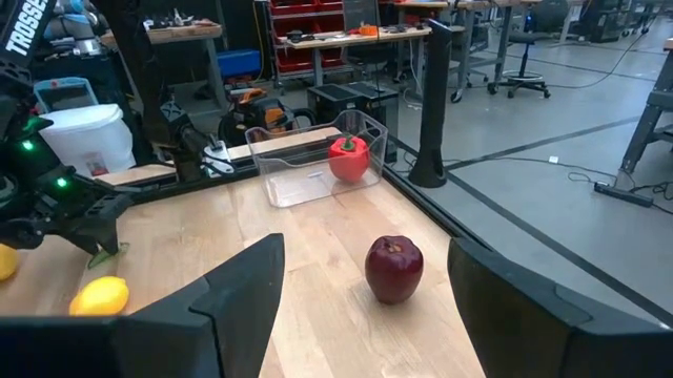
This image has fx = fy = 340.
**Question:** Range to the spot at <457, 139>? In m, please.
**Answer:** 2.922

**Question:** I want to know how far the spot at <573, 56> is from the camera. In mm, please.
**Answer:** 4844

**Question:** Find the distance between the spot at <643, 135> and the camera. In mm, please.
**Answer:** 2214

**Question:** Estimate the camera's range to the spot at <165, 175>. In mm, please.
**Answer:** 728

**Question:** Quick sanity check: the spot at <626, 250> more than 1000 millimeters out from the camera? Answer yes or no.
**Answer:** Yes.

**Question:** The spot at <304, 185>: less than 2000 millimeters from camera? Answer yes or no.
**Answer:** Yes.

